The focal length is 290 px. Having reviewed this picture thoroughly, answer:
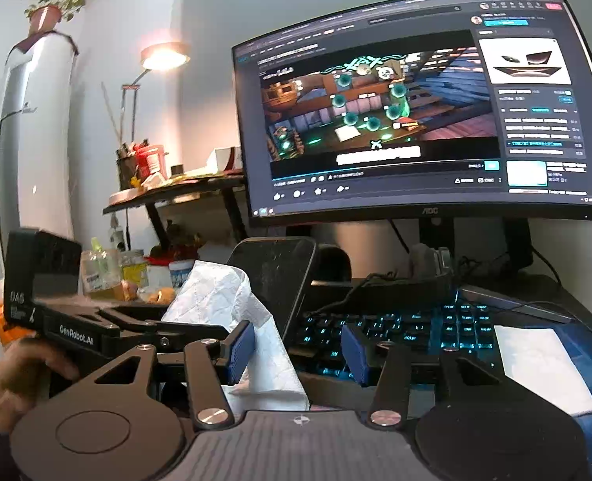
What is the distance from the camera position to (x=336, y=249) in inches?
16.12

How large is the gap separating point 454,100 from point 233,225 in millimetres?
462

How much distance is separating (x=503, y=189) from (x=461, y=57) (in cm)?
19.3

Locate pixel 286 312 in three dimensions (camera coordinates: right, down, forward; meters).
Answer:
(-0.006, 0.041, 0.165)

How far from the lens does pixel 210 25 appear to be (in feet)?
2.233

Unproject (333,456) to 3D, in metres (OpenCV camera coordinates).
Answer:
(0.007, 0.038, 0.041)

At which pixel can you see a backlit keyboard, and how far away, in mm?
(396,330), 260 mm

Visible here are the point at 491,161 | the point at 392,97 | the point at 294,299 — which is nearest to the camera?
the point at 294,299

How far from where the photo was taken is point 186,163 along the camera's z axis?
2.572ft

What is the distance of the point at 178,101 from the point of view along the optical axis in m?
0.768

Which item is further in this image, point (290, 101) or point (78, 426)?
point (290, 101)

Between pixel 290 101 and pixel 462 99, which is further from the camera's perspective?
pixel 290 101

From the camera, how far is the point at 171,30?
0.734 m

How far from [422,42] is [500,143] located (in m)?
0.181

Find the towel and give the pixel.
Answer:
[239, 318]

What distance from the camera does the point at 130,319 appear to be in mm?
161

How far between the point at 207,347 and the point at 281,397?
6.0 cm

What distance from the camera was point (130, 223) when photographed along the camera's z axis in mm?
738

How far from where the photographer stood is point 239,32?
648 mm
